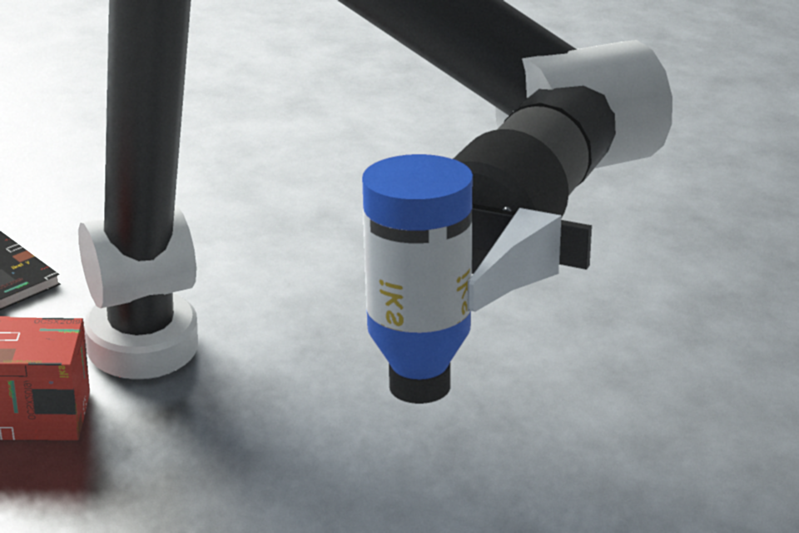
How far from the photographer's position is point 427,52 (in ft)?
2.61

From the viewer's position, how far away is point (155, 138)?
97.8 centimetres

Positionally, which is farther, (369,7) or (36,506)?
(36,506)

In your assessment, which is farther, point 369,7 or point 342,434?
point 342,434

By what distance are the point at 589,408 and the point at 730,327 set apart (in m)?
0.20

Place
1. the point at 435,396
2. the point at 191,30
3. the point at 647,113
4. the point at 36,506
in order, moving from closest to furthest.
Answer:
the point at 435,396, the point at 647,113, the point at 36,506, the point at 191,30

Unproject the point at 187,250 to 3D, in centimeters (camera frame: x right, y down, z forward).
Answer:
(-17.7, -1.4, 109.2)

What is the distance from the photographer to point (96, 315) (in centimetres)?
114.4

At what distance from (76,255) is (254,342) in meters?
0.23

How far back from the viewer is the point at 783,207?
1.44 m

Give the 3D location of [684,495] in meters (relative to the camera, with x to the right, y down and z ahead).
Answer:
(0.228, 0.183, 1.042)

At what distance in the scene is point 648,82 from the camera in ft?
2.56

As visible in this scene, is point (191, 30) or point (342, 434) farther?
point (191, 30)

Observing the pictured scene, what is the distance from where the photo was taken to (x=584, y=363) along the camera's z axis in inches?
46.56

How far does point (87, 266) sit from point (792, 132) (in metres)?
0.91

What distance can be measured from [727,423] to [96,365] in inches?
21.55

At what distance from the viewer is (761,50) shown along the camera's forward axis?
1814 millimetres

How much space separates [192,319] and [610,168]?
57.3 cm

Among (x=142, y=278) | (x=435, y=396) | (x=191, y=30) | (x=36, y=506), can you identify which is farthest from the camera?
(x=191, y=30)

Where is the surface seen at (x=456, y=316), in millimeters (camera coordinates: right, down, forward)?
(26, 23, 596)

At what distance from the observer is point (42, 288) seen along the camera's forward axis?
1.23 m

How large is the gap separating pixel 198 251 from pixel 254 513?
1.241 ft

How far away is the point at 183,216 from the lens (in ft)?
3.61
